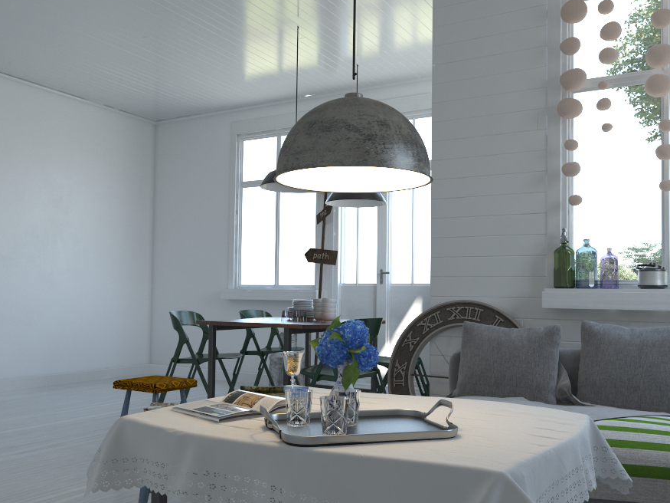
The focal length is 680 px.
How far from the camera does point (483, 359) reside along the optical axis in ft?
14.1

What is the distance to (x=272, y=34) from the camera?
6634 mm

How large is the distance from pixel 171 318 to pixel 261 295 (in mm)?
2617

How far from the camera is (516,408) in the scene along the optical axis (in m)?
2.72

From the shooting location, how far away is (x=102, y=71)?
7.74m

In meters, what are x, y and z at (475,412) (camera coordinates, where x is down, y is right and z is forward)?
(0.62, 0.54, 2.61)

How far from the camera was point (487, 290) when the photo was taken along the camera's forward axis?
497 cm

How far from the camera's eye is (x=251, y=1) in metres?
5.88

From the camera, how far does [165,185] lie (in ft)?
32.1

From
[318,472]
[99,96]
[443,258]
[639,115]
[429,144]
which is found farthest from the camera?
[99,96]

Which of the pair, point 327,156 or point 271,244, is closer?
point 327,156

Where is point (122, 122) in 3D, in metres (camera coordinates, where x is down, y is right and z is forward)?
(-1.79, -2.96, 9.41)

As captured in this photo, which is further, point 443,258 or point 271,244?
point 271,244

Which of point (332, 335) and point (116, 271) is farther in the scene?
point (116, 271)

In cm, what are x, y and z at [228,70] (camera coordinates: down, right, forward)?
(-204, -120, 767)

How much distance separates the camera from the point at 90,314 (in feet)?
29.0

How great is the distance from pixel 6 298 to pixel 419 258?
4.82 metres

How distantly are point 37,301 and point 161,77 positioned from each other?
309 centimetres

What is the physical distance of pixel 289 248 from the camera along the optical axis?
874cm

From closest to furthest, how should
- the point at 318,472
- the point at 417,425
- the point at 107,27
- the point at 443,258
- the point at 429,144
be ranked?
1. the point at 318,472
2. the point at 417,425
3. the point at 443,258
4. the point at 107,27
5. the point at 429,144

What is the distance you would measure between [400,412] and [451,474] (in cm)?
70

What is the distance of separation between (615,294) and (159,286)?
6.88m

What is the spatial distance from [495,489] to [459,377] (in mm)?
2708
